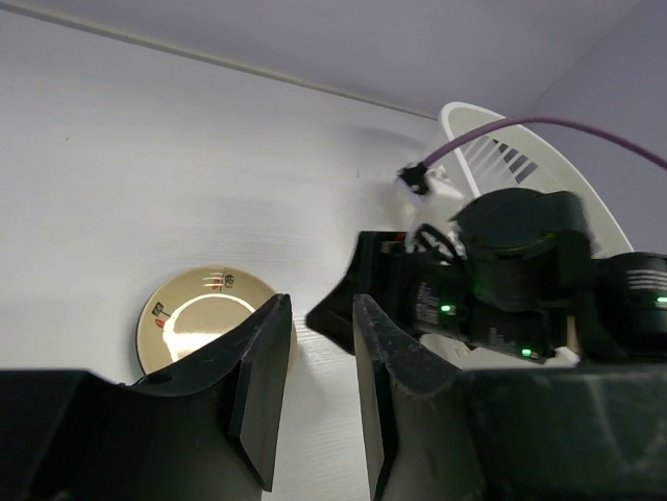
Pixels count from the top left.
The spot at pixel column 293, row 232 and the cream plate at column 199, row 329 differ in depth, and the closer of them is the cream plate at column 199, row 329.
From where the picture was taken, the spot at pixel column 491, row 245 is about 21.9 centimeters away.
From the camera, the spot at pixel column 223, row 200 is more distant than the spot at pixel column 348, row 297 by 15.9 centimeters.
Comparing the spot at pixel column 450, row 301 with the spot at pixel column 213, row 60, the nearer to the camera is the spot at pixel column 450, row 301.
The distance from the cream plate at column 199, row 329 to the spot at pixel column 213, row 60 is 45.9 centimeters.
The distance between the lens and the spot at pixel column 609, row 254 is 62.7 centimeters.
